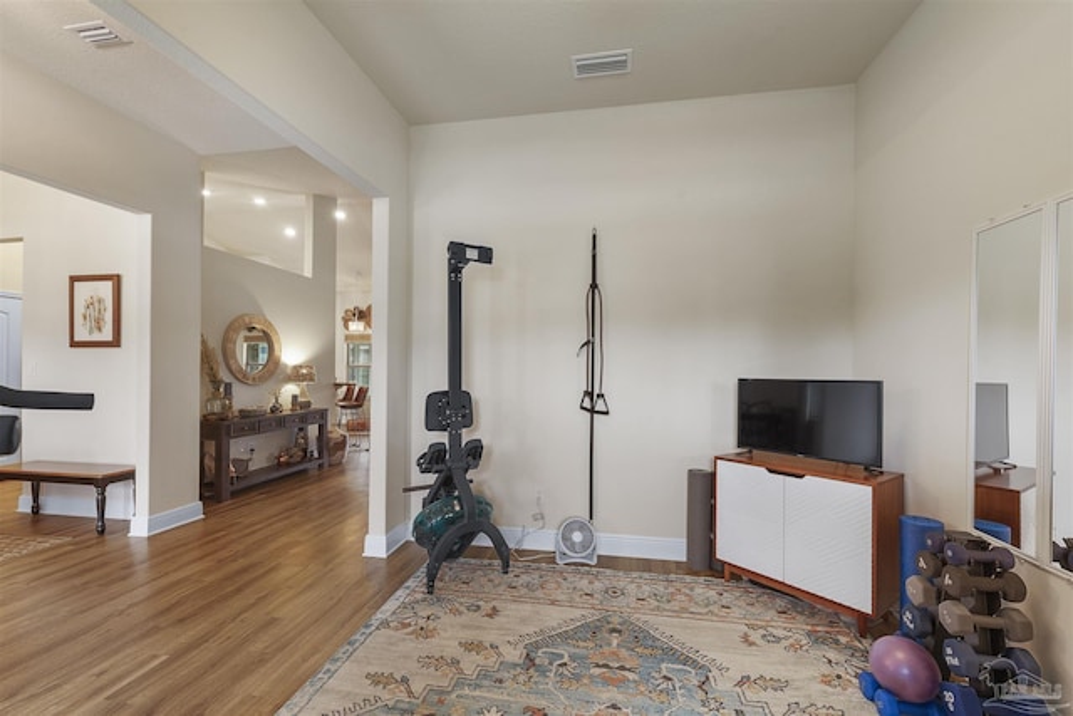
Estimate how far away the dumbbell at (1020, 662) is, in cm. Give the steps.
Edge pixels: (1008, 646), (1041, 676)
Physical size ≈ 15.0 cm
Size in the image = sqrt((1041 - 1008)^2 + (676 - 646)^2) = 45 px
Focal length ≈ 460 px
Depth = focal length * physical size / size in the image = 460 * 15.0 / 45 = 153.3 cm
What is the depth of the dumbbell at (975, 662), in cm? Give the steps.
Edge pixels: (942, 651), (1017, 671)
Physical size ≈ 25.6 cm
Size in the image = sqrt((1017 - 942)^2 + (671 - 651)^2) = 78 px
Depth = focal length * physical size / size in the image = 460 * 25.6 / 78 = 151.0 cm
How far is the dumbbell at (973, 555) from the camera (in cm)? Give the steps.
Edge pixels: (943, 553), (1015, 560)
Physical size ≈ 25.2 cm
Size in the image = sqrt((1015 - 943)^2 + (560 - 553)^2) = 72 px
Depth = focal length * physical size / size in the image = 460 * 25.2 / 72 = 161.0 cm
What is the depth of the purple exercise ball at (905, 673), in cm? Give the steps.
Edge pixels: (868, 669), (939, 669)
Physical size ≈ 25.6 cm
Size in the image = 939 - 868 = 71 px
Depth = focal length * physical size / size in the image = 460 * 25.6 / 71 = 165.9 cm
